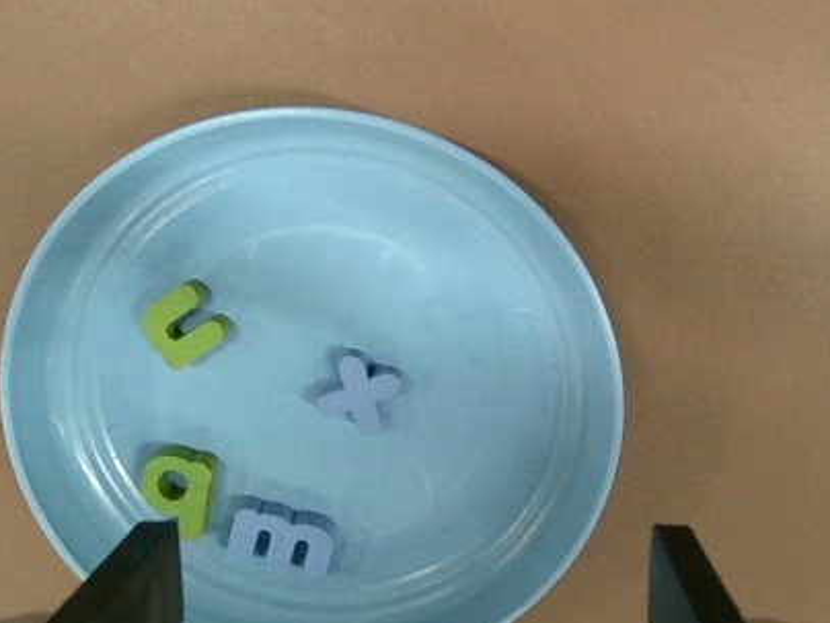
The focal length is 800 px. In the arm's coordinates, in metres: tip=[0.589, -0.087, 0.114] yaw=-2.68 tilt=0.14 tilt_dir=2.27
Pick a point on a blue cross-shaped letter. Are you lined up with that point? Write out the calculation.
Blue cross-shaped letter: at (364, 391)
Going straight down, the gripper lands at: (423, 372)
Gap right in the image ≈ -0.020 m
Gap up in the image ≈ -0.005 m
Image right, in the arm's axes = (cos(yaw), sin(yaw)) = (cos(-2.68), sin(-2.68)) = (-0.895, -0.445)
Image up, in the arm's axes = (-sin(yaw), cos(yaw)) = (0.445, -0.895)
Move = gap right × image right + gap up × image up = -0.020 × (-0.895, -0.445) + (-0.005) × (0.445, -0.895) = (0.016, 0.013) m
Goal = tip + move = (0.589, -0.087) + (0.016, 0.013) = (0.605, -0.074) m
Length of the move = √(0.016² + 0.013²) = 0.021 m
Lined up (within 0.02 m)? 0.021 ≥ 0.02, so no
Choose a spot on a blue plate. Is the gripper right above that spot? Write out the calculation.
Blue plate: at (342, 233)
Going straight down, the gripper lands at: (423, 372)
Gap right in the image ≈ -0.026 m
Gap up in the image ≈ 0.050 m
Image right, in the arm's axes = (cos(yaw), sin(yaw)) = (cos(-2.68), sin(-2.68)) = (-0.895, -0.445)
Image up, in the arm's axes = (-sin(yaw), cos(yaw)) = (0.445, -0.895)
Move = gap right × image right + gap up × image up = -0.026 × (-0.895, -0.445) + 0.050 × (0.445, -0.895) = (0.046, -0.033) m
Goal = tip + move = (0.589, -0.087) + (0.046, -0.033) = (0.635, -0.120) m
Length of the move = √(0.046² + (-0.033)²) = 0.057 m
Lined up (within 0.02 m)? 0.057 ≥ 0.02, so no
